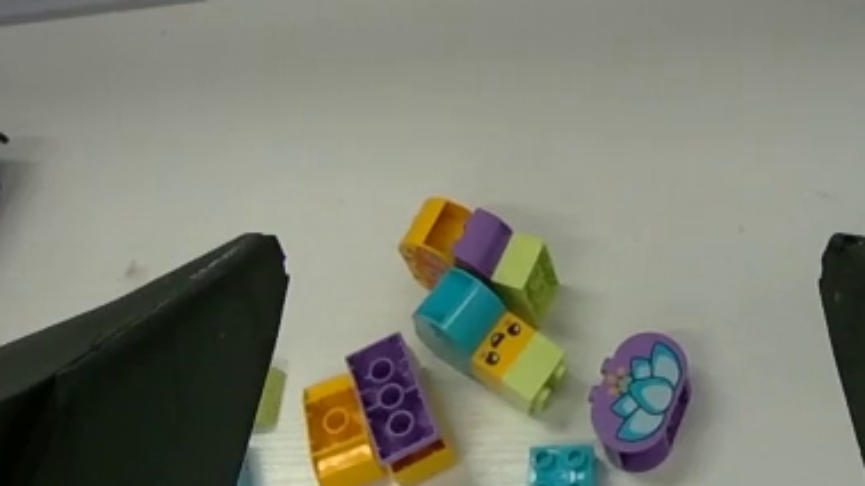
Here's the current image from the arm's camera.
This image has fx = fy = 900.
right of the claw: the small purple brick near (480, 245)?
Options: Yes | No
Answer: No
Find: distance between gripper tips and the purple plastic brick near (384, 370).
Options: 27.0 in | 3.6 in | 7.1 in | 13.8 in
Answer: 13.8 in
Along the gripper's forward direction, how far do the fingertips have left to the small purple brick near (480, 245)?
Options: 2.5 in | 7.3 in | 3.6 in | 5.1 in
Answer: 7.3 in
